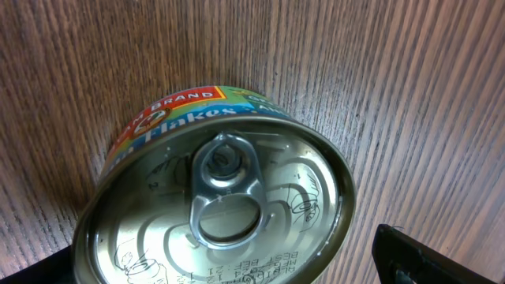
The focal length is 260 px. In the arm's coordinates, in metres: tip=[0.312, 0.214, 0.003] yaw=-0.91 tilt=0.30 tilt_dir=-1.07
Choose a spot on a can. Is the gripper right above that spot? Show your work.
Can: pixel (222, 205)
Going straight down, the gripper lands at: (249, 235)
Offset right in the image ≈ -0.011 m
Offset up in the image ≈ 0.029 m
Image right, in the arm's axes = (cos(yaw), sin(yaw)) = (cos(-0.91), sin(-0.91)) = (0.614, -0.790)
Image up, in the arm's axes = (-sin(yaw), cos(yaw)) = (0.790, 0.614)
Move = offset right · image right + offset up · image up = -0.011 · (0.614, -0.790) + 0.029 · (0.790, 0.614) = (0.016, 0.026) m
Goal = tip + move = (0.312, 0.214) + (0.016, 0.026) = (0.328, 0.240) m
Length of the move = √(0.016² + 0.026²) = 0.031 m
Lined up (within 0.02 m)? 0.031 ≥ 0.02, so no
